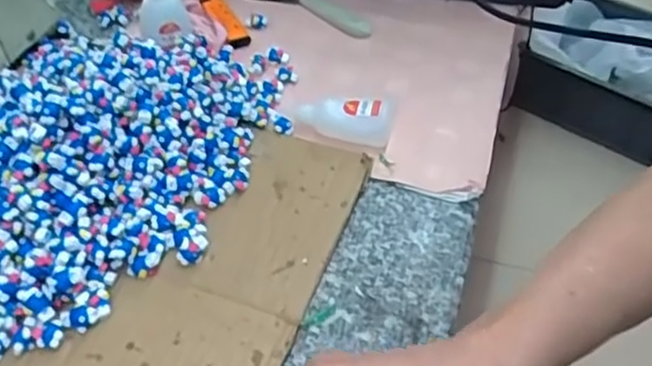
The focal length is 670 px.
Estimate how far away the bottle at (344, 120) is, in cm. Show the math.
Endpoints: (295, 120), (392, 124)
Real size ≈ 8.0 cm
Size in the image = √((392 - 295)² + (124 - 120)²) = 97 px
Distance from the camera = focal length × real size / size in the image = 670 × 8.0 / 97 = 55.3 cm
